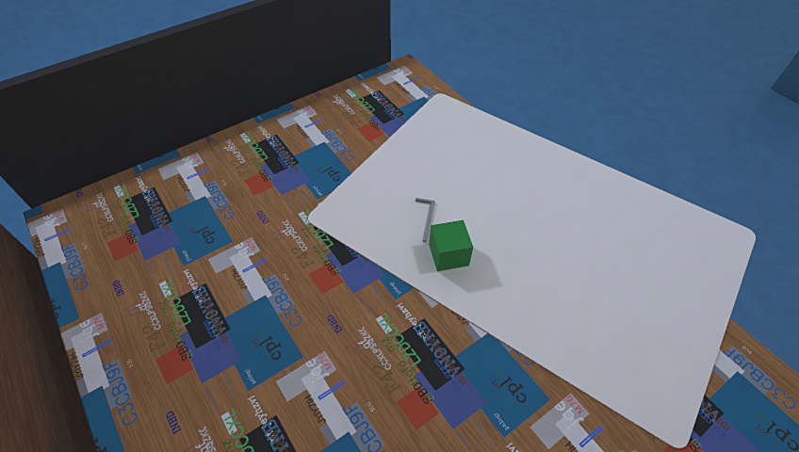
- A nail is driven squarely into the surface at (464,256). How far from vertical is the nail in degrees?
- Roughly 90 deg
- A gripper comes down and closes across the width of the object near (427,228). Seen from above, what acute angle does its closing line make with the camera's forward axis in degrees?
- Roughly 79 deg
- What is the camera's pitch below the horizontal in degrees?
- Roughly 53 deg
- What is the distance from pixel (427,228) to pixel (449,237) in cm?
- Roughly 6.7 centimeters
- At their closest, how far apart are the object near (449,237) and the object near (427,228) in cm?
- Roughly 0.5 centimeters
